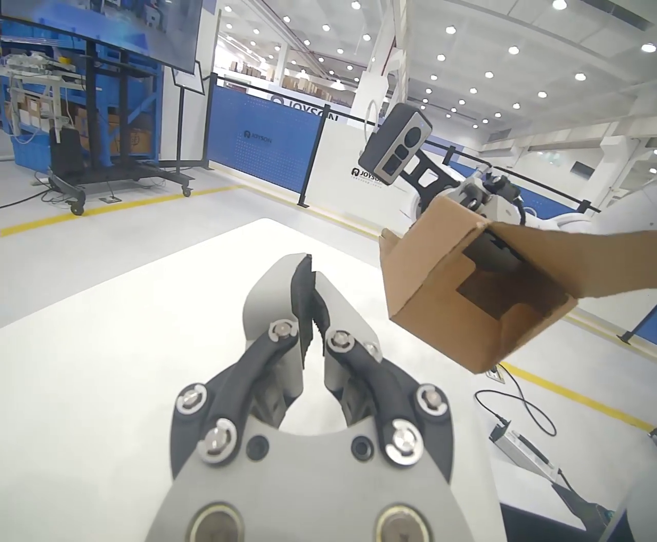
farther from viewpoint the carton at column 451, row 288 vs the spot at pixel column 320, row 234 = the spot at pixel column 320, row 234
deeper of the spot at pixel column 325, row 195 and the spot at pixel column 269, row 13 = the spot at pixel column 269, row 13
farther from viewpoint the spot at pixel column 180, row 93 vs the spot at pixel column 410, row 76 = the spot at pixel column 410, row 76
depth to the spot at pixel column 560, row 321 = 8ft
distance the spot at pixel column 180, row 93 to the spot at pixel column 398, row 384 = 11ft
